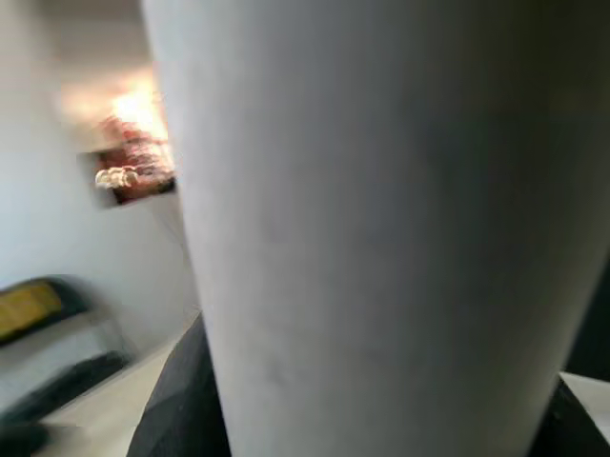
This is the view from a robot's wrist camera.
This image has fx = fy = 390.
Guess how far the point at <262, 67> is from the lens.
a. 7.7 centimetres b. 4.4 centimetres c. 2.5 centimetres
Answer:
b
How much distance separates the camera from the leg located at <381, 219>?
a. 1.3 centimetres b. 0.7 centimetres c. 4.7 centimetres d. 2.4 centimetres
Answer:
c
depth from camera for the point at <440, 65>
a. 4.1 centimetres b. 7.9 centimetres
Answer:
a
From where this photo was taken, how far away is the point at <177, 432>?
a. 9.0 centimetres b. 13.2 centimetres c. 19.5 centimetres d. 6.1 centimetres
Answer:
d
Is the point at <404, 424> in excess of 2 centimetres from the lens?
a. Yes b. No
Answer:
a
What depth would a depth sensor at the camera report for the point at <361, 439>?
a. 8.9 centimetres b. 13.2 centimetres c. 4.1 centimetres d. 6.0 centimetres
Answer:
d
